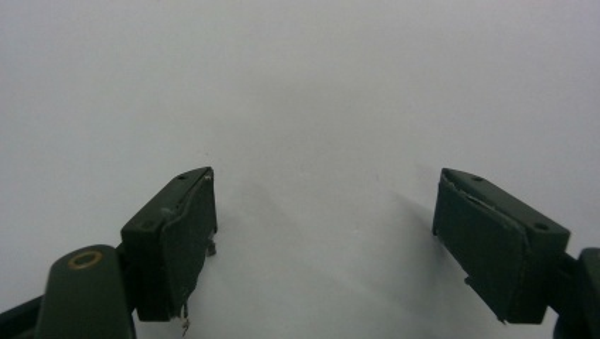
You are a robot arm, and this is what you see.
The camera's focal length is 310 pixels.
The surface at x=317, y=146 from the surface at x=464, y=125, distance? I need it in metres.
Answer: roughly 0.070 m
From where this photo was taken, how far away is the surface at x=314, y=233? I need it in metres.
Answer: Its depth is about 0.112 m.
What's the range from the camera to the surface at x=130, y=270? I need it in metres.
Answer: Somewhere near 0.061 m.
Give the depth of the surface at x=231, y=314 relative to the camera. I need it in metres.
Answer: Its depth is about 0.098 m.
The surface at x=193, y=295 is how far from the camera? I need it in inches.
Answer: Its depth is about 4.0 in.
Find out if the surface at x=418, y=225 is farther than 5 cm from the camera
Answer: yes
